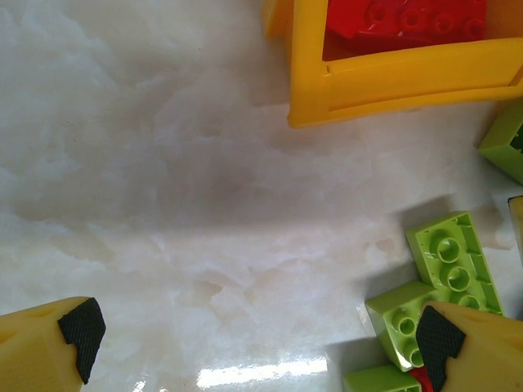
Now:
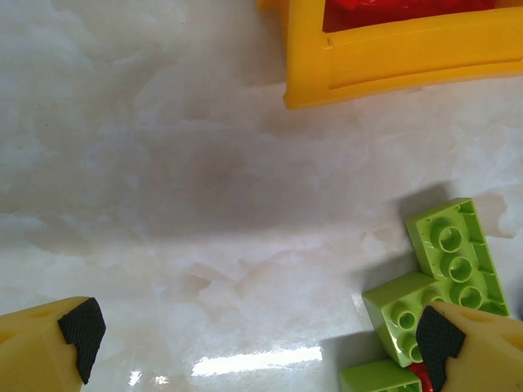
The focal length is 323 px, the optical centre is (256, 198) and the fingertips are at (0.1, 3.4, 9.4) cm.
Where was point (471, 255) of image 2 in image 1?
[469, 265]
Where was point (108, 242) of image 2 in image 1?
[128, 249]
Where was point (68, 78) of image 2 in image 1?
[95, 99]
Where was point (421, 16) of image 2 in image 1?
[414, 46]
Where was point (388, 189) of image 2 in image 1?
[390, 202]
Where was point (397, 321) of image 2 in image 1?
[398, 327]
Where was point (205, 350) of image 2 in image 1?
[216, 353]
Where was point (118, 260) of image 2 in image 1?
[137, 266]
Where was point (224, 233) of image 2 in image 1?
[235, 241]
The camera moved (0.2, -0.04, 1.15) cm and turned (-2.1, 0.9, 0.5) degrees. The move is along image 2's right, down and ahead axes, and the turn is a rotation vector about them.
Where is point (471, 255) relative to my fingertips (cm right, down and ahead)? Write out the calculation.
In image 1: (469, 265)
Lens distortion: small
With the camera's turn undone = (469, 265) rotated by (2.1, -0.9, -0.5) degrees = (461, 250)
Parallax in x = 461 - 471 = -10 px
Pixels from centre = 461 - 256 = 205 px
Depth = (focal length * move right - pixels from centre * move ahead) / parallax = (323 * 0.2 - 205 * 1.15) / (-10) = (64.6 - 235.75) / (-10) = -171.15 / (-10) = 17.1 cm
Right of the camera: about 11.6 cm
Down from the camera: about 3.0 cm
From the fingertips = (right, down, depth) - fingertips = (11.6, 3.0, 17.1) - (0.1, 3.4, 9.4) = (11.5, -0.4, 7.7) cm
If I closed now, would that point be between the fingertips? no
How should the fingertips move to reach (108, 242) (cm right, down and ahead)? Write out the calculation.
In image 1: (128, 249)
Lens distortion: small
With the camera's turn undone = (128, 249) rotated by (2.1, -0.9, -0.5) degrees = (123, 238)
Parallax in x = 123 - 108 = 15 px
Pixels from centre = 123 - 256 = -133 px
Depth = (focal length * move right - pixels from centre * move ahead) / parallax = (323 * 0.2 - (-133) * 1.15) / 15 = (64.6 - (-152.95)) / 15 = 217.55 / 15 = 14.5 cm
Right of the camera = (x - centre x) * depth / focal length = (108 - 256) * 14.5 / 323 = -6.6 cm
Down from the camera = (y - centre y) * depth / focal length = (242 - 198) * 14.5 / 323 = 2.0 cm
From the fingertips = (right, down, depth) - fingertips = (-6.6, 2.0, 14.5) - (0.1, 3.4, 9.4) = (-6.7, -1.4, 5.1) cm
If I closed now, would that point be between the fingertips? no
